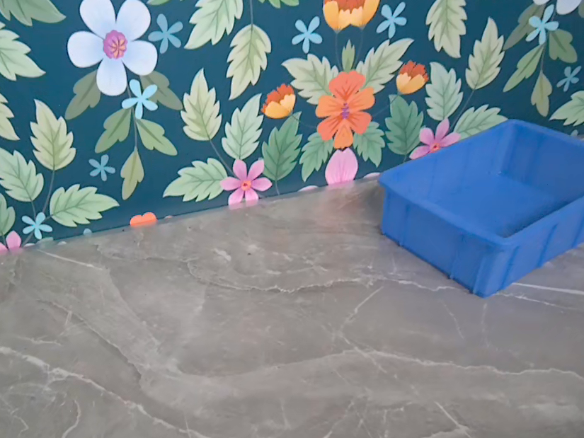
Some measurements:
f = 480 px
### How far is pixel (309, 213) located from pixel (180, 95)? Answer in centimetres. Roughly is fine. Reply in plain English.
Between pixel (309, 213) and pixel (180, 95), the distance is 19 cm.

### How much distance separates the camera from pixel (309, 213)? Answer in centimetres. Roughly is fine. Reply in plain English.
The distance from the camera to pixel (309, 213) is 56 cm.

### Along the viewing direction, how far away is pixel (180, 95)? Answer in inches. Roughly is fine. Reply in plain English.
The depth of pixel (180, 95) is 21 in.

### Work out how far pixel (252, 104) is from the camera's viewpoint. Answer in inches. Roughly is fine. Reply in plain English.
Relative to the camera, pixel (252, 104) sits at a depth of 22 in.

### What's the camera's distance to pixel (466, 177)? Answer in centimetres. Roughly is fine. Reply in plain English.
Pixel (466, 177) sits 57 cm from the camera.

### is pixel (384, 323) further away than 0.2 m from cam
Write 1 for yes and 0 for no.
1

